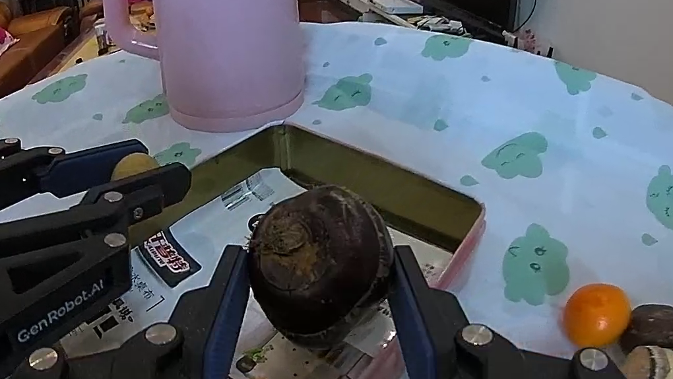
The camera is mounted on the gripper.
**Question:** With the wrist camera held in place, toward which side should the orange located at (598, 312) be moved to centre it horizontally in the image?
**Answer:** left

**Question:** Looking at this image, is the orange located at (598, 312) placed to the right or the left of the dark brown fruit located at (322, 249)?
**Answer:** right

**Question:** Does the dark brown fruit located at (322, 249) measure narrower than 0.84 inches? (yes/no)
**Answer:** no

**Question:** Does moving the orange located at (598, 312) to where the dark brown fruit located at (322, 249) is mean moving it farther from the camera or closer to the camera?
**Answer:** closer

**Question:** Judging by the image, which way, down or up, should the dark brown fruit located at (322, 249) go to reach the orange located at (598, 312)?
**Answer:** down

